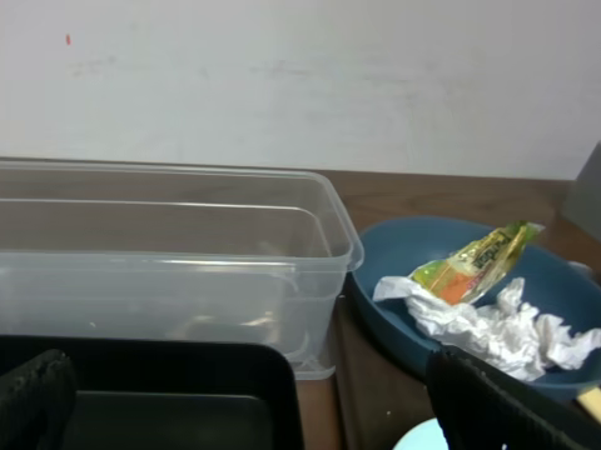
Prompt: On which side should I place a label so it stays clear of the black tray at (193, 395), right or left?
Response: right

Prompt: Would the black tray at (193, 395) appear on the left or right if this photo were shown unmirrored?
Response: left

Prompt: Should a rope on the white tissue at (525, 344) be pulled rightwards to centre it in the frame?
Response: no

